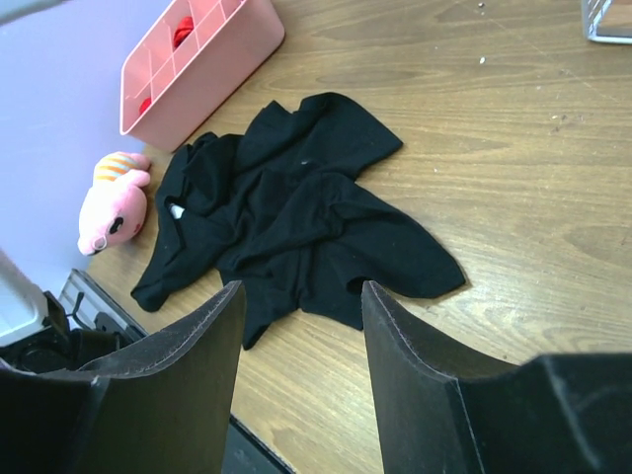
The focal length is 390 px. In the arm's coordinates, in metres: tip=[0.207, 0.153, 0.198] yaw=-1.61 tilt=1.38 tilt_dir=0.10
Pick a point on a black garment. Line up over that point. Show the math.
Black garment: at (277, 214)
Where the gripper would land: (461, 354)
Offset right in the picture ≈ -0.158 m
Offset up in the picture ≈ 0.159 m
Picture right, in the arm's axes = (cos(yaw), sin(yaw)) = (cos(-1.61), sin(-1.61)) = (-0.039, -0.999)
Picture up, in the arm's axes = (-sin(yaw), cos(yaw)) = (0.999, -0.039)
Move = offset right × picture right + offset up × picture up = -0.158 × (-0.039, -0.999) + 0.159 × (0.999, -0.039) = (0.165, 0.152) m
New position = tip + move = (0.207, 0.153) + (0.165, 0.152) = (0.372, 0.305) m
Distance to move = √(0.165² + 0.152²) = 0.224 m
Lined up already (within 0.02 m)? 0.224 ≥ 0.02, so no
